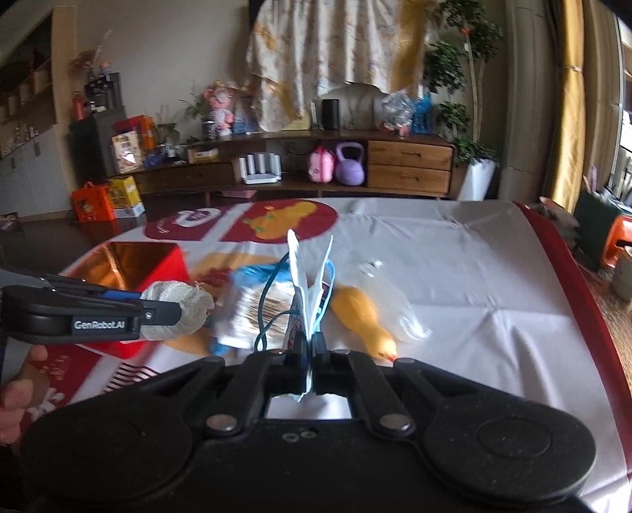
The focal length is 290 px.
I'm trying to tell which is farther from the camera, the yellow rubber duck at 363,316 or the point at 491,225. Format: JSON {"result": "point at 491,225"}
Compared with the point at 384,86, is the point at 218,128 farther from the camera? Format: JSON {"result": true}
What is the distance between the camera and the point at 267,240 in metres? Format: JSON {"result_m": 0.54}
is the point at 261,105 behind the point at 142,208 depth-wise
Format: JSON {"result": false}
Give the depth of the point at 142,151 relative to the camera. Report lengths in metres. Format: JSON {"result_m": 2.01}
